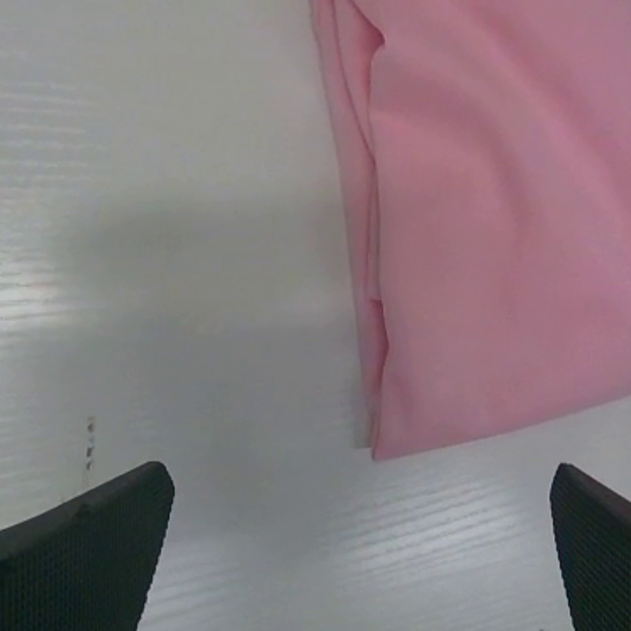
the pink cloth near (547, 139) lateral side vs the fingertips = Right
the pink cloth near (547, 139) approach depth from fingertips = 14.0 cm
